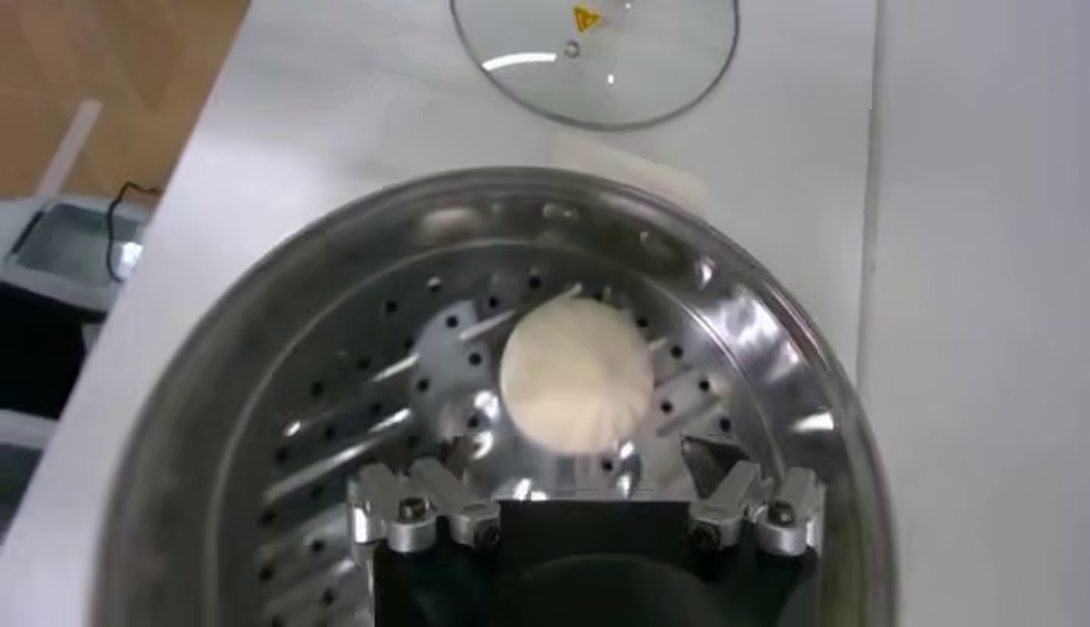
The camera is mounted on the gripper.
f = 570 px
Operator: Tell me the distance from the viewpoint to the baozi. I need it in centimetres. Format: JSON
Robot: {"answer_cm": 25.0}
Operator: Check whether the width of the baozi is under 3 cm. Format: JSON
Robot: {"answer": false}
